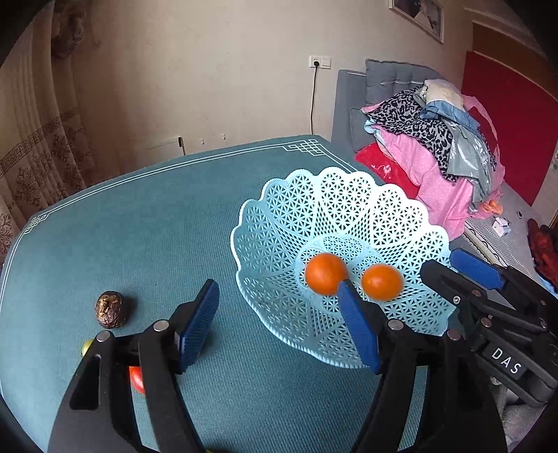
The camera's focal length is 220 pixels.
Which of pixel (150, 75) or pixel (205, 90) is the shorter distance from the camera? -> The nearer one is pixel (150, 75).
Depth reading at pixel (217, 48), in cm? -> The camera is 85.3 centimeters from pixel (217, 48).
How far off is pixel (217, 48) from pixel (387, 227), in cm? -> My estimate is 127.5 centimeters.
